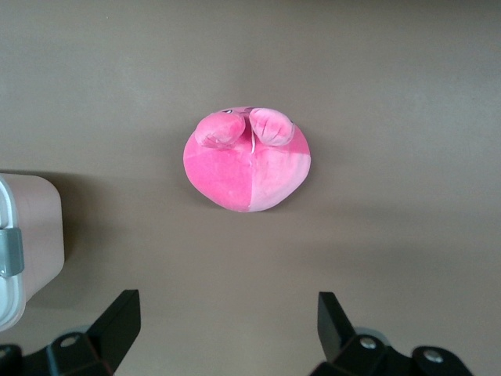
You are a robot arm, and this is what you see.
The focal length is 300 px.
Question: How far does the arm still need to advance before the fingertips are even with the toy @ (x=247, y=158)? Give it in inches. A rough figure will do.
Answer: 9 in

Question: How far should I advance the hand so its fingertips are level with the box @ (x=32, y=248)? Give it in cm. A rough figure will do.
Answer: 28 cm

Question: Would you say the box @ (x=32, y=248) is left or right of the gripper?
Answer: Left

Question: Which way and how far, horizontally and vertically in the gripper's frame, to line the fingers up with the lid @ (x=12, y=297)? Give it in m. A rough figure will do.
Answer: 0.32 m left, then 0.12 m down

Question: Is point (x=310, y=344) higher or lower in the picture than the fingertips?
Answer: Lower

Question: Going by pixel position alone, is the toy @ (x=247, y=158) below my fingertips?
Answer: No

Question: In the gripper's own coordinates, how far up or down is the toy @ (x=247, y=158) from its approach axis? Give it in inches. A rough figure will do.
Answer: 3 in up

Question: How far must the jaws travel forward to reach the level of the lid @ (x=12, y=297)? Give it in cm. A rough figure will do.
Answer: 25 cm

